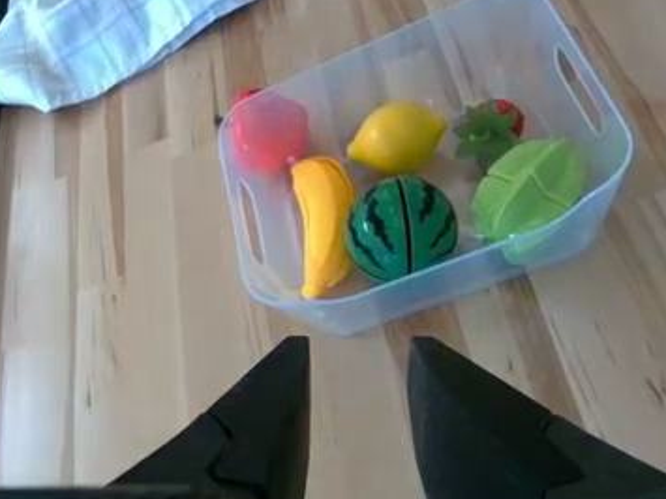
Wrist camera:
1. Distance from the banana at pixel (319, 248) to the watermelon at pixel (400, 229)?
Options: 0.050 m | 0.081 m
0.050 m
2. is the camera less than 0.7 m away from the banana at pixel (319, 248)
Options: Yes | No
Yes
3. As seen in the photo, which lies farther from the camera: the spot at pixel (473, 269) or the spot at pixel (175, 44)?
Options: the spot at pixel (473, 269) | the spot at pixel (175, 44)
the spot at pixel (175, 44)
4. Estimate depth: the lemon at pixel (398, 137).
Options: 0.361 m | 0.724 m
0.361 m
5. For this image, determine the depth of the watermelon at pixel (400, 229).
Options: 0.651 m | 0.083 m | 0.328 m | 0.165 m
0.328 m
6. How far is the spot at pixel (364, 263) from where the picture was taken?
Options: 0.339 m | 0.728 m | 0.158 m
0.339 m
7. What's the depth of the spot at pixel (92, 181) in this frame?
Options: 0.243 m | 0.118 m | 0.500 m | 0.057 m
0.500 m
